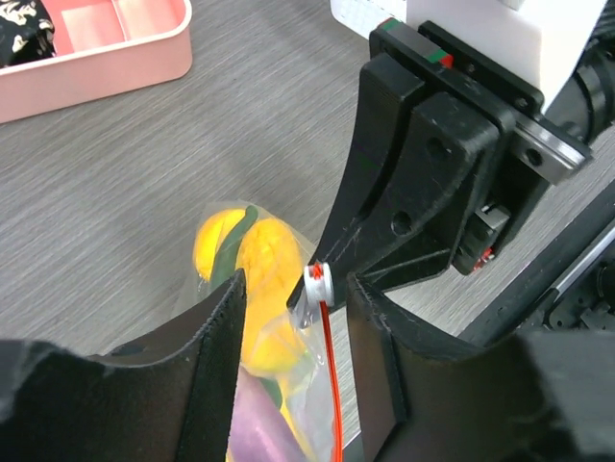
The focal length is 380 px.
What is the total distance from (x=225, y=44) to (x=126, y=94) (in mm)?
123

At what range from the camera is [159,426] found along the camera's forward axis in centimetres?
6.1

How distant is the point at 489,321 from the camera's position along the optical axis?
0.428 m

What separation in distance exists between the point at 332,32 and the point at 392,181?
387mm

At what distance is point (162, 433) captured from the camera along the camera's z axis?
64 millimetres

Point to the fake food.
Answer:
(261, 252)

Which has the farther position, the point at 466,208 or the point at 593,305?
the point at 593,305

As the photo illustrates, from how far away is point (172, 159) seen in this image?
1.297 feet

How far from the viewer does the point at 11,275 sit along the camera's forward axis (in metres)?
0.352

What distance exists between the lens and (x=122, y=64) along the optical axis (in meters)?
0.346

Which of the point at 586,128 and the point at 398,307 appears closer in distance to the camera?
the point at 398,307

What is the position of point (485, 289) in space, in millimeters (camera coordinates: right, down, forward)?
(203, 64, 429)

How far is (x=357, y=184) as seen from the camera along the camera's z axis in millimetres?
150

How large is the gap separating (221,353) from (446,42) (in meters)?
0.117

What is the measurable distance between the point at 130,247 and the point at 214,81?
0.662 feet

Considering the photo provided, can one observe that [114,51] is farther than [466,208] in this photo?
Yes

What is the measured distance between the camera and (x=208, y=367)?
87mm

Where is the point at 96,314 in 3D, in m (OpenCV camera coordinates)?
(-0.203, 0.078, 0.359)
